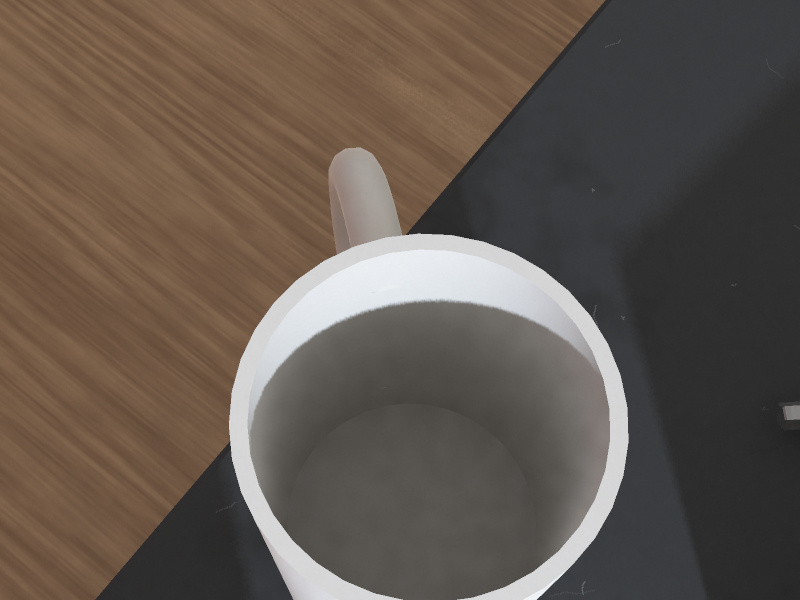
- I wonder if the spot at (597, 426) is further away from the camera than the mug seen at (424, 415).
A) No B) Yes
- A)
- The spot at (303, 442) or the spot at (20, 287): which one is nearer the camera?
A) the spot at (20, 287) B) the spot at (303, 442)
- B)
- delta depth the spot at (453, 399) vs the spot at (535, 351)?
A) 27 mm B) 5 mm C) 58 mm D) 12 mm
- C)
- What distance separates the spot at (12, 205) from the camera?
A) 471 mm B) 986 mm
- B)
